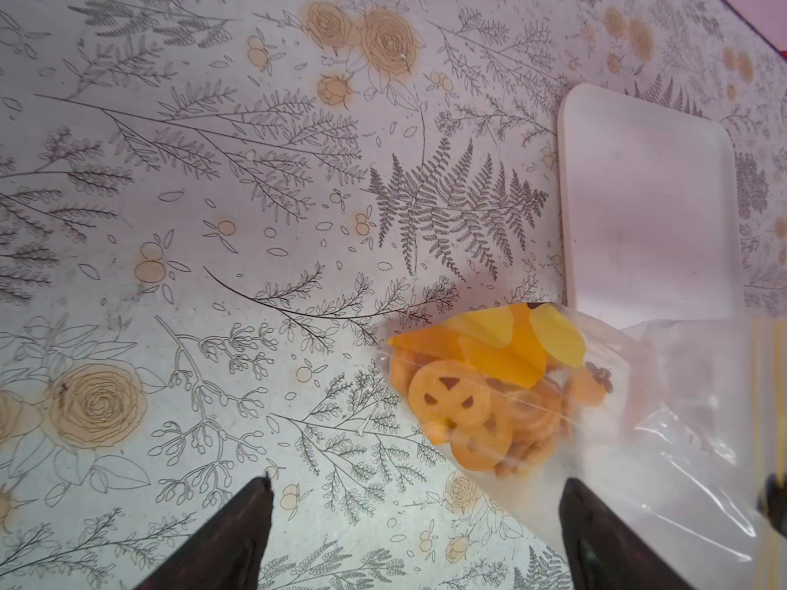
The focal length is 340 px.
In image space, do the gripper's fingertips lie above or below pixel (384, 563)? Above
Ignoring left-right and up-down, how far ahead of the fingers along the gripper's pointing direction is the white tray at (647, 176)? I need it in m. Roughly 0.295 m
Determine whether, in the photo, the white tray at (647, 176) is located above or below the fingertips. Above
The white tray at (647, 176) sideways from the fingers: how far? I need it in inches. 9.1 in to the right
